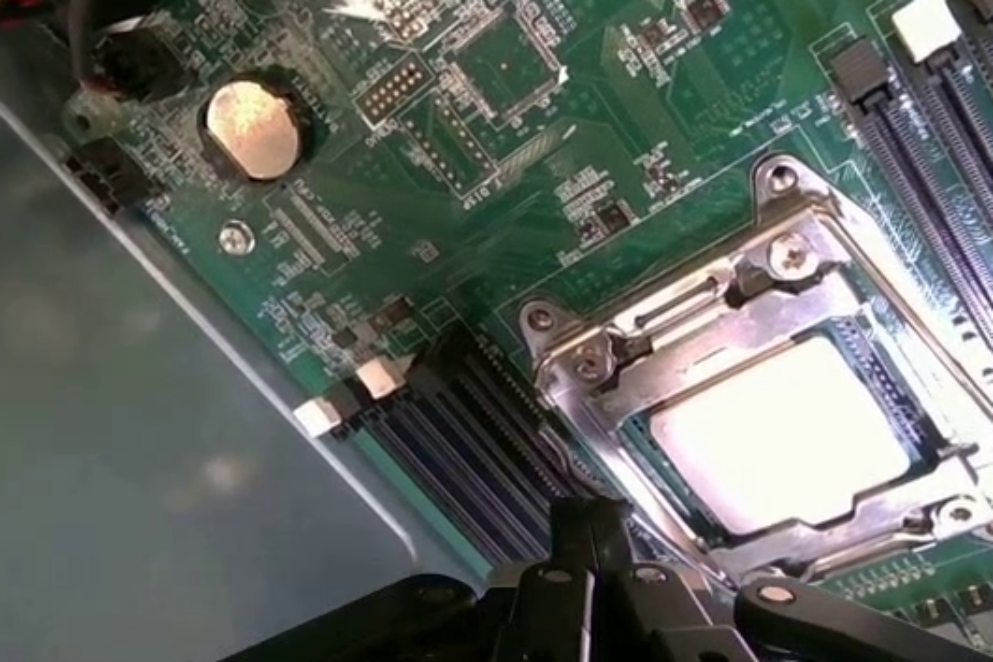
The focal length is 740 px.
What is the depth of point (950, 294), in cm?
13.8
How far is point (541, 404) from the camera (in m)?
0.17
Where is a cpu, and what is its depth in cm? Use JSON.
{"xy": [784, 432], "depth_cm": 15.2}
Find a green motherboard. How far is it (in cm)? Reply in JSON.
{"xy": [496, 83], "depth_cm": 13.9}
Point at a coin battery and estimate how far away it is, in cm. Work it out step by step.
Pixel: (255, 129)
Edges: (221, 87), (296, 163)
Size in pixels = sqrt((296 - 221)**2 + (163 - 87)**2) = 107 px
True size ~ 2.0 cm
Distance from the camera = focal length * true size / size in pixels = 740 * 2.0 / 107 = 13.8 cm
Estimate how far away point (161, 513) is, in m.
0.14
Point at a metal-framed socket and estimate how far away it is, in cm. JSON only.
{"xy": [775, 259], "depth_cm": 13.8}
